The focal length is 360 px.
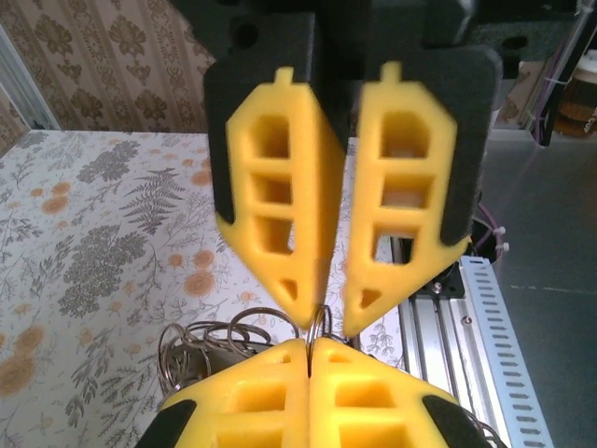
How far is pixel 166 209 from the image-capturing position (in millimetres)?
573

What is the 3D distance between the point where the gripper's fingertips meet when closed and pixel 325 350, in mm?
13

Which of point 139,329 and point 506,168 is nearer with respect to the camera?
point 139,329

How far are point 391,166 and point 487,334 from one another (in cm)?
42.2

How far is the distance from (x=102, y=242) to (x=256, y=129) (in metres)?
0.526

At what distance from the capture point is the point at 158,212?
57.0 centimetres

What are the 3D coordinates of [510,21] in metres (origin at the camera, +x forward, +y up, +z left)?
(0.086, 0.049, -0.050)

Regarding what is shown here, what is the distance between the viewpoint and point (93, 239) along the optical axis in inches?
20.98

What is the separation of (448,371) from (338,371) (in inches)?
14.89

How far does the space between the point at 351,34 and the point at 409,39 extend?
0.88 inches

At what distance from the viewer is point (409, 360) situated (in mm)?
402

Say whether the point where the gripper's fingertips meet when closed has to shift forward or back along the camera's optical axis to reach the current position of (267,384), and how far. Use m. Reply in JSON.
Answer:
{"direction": "back", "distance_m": 0.023}

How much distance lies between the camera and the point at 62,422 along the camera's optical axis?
365 millimetres

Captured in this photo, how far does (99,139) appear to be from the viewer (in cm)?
71.1

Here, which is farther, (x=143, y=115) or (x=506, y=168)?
(x=143, y=115)

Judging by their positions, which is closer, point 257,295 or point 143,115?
point 257,295

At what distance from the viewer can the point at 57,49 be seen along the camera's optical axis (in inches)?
26.95

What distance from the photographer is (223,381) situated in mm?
70

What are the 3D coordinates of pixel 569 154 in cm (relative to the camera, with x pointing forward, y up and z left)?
(65.3, 12.7, -48.7)

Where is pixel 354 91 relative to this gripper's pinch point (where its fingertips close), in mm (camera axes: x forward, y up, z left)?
(29, 79, -16)

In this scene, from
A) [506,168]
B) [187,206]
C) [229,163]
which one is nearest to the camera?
[229,163]

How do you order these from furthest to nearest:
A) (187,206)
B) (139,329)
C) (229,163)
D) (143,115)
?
(143,115) → (187,206) → (139,329) → (229,163)

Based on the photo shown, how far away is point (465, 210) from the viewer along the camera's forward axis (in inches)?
2.99

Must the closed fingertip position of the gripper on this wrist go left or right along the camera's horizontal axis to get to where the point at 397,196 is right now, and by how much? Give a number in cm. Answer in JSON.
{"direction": "right", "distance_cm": 2.1}

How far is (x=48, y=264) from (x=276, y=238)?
532 millimetres

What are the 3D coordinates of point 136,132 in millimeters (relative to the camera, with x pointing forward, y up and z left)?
(728, 186, 332)

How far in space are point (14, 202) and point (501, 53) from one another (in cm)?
72.1
